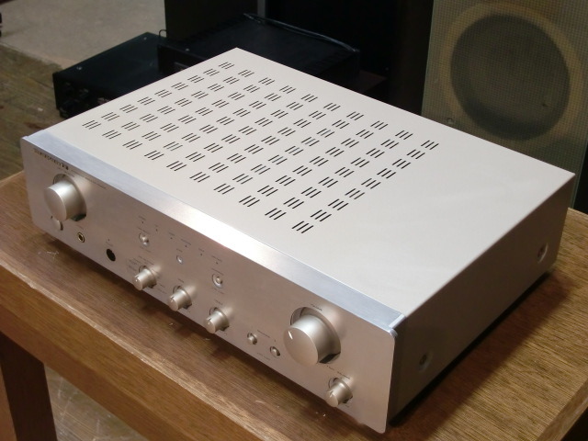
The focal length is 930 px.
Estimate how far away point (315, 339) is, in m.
0.734
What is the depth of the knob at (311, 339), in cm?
74.5
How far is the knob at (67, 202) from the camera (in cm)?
90.8
